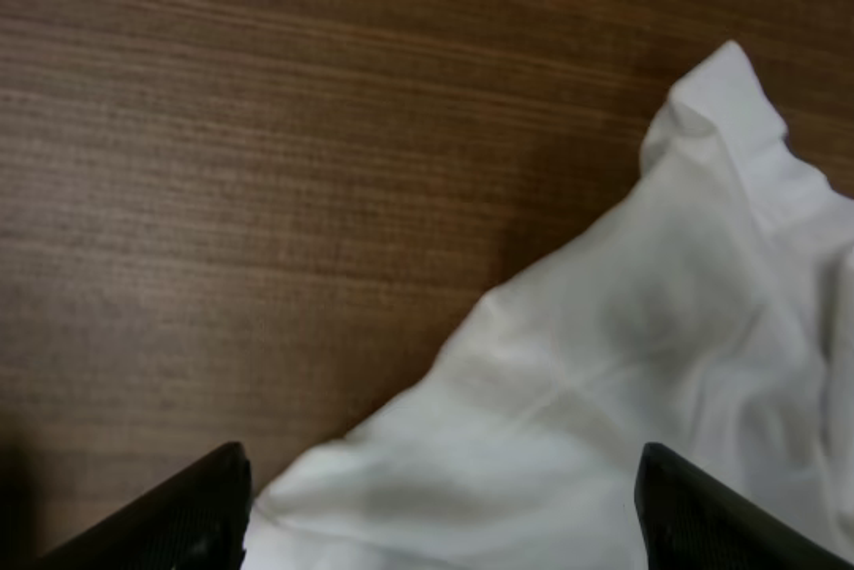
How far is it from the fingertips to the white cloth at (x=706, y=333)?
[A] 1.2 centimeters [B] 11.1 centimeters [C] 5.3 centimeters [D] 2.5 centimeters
B

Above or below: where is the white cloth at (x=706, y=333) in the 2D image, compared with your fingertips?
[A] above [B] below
A

